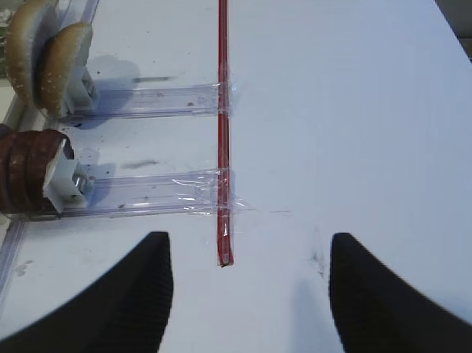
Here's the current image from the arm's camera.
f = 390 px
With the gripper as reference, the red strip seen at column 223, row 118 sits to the left.
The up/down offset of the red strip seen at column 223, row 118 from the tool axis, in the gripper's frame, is 1.4 inches down.
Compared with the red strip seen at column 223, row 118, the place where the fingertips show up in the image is lower.
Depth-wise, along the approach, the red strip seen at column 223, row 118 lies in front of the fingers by 10.7 inches.
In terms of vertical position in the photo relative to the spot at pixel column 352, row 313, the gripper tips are further up.
